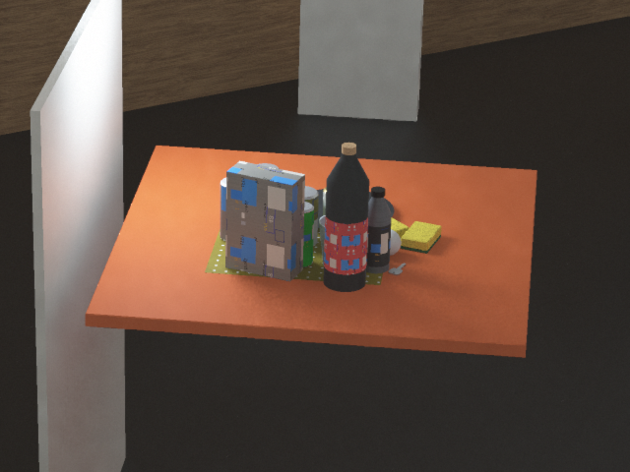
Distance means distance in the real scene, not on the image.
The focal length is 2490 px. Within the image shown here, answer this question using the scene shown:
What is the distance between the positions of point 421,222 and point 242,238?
0.437 m

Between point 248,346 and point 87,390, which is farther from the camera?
point 248,346

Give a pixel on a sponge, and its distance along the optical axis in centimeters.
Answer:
(420,237), 532.6 centimeters

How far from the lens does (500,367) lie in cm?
667.1

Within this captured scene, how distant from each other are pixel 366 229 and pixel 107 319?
1.840 feet

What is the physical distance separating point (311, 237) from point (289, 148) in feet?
9.098

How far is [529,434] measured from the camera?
6349 mm

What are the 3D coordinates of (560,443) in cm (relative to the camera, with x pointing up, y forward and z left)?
(-52.7, 630.8, -62.2)

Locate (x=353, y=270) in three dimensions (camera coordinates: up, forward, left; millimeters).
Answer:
(-72, 5124, -80)

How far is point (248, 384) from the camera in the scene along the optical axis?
654.7 centimetres

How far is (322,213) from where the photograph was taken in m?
5.477

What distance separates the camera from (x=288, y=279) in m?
5.176

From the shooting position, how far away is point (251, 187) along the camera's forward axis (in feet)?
16.818

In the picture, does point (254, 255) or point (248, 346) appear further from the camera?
point (248, 346)

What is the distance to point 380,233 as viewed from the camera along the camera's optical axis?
204.08 inches

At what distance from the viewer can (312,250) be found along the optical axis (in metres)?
5.235

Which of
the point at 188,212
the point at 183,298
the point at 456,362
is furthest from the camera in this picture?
the point at 456,362

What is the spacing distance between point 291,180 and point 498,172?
0.772m
